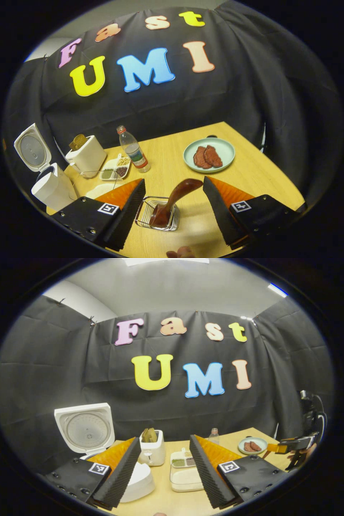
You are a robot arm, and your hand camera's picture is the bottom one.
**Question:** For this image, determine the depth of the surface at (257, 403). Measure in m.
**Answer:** Depth: 0.903 meters.

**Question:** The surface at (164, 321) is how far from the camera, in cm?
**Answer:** Roughly 95.7 centimeters.

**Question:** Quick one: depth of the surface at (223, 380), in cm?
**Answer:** Around 92.8 centimeters.

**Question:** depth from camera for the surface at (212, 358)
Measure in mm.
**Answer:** 948 millimeters.

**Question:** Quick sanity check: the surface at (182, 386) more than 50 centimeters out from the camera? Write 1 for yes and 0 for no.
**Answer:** 1

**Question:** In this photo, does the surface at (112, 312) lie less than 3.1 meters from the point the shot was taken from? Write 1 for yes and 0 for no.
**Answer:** 1

